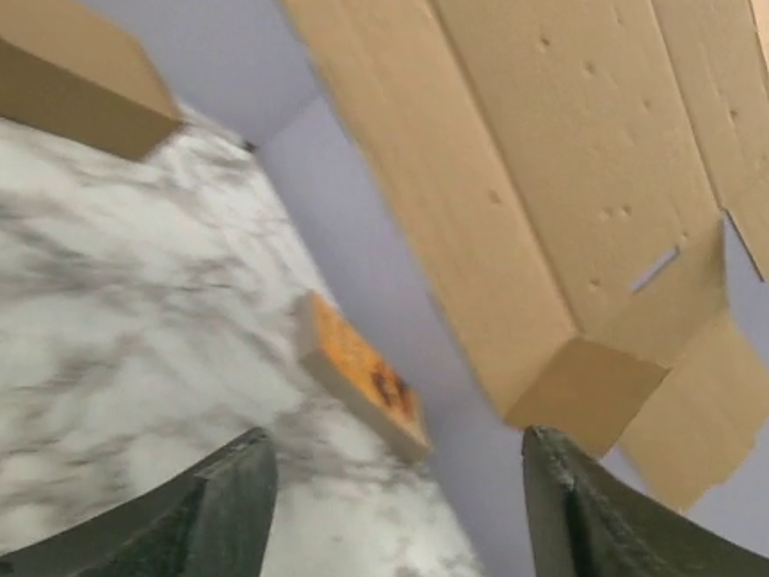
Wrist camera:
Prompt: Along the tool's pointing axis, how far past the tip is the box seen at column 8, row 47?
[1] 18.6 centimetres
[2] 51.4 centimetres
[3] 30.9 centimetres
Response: [3]

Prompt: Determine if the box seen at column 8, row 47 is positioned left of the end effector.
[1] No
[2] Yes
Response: [2]

